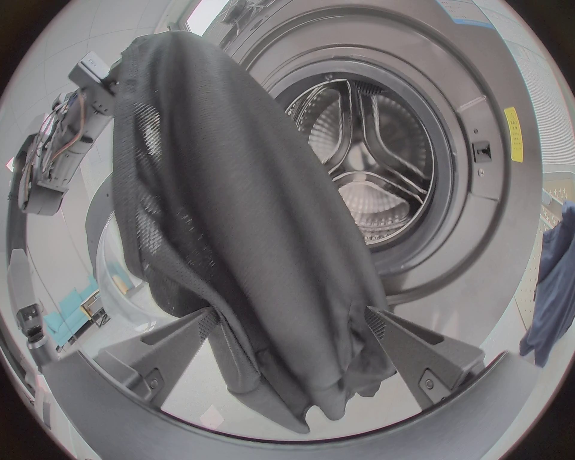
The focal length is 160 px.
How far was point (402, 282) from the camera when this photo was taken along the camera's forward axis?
20.4 cm

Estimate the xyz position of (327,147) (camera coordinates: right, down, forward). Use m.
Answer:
(0.122, -0.254, 0.438)

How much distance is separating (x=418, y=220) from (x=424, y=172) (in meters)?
0.254

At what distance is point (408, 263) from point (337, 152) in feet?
1.209

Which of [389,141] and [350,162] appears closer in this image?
[389,141]

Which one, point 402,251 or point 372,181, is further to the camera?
point 372,181

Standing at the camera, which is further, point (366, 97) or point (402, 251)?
point (366, 97)

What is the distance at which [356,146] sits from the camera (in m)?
0.381

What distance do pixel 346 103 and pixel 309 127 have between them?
0.440ft

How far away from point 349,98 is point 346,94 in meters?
0.014

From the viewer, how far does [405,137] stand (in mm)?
313

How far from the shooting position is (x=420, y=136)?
0.957 feet

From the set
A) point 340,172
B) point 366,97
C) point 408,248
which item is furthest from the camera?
point 340,172

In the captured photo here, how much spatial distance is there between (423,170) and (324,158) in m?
0.298

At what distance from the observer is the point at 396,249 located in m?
0.212

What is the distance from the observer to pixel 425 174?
0.326m

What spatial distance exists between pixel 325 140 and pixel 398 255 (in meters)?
0.394

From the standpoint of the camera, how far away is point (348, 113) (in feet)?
1.135

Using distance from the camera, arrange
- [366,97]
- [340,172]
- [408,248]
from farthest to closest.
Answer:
[340,172] > [366,97] > [408,248]

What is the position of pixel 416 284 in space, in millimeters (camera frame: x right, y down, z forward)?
(199, 85, 191)

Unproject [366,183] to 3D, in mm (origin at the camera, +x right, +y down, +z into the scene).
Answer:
(236, -140, 425)

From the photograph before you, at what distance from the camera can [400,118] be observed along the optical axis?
29.7 cm

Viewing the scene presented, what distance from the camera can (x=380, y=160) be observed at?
364 millimetres
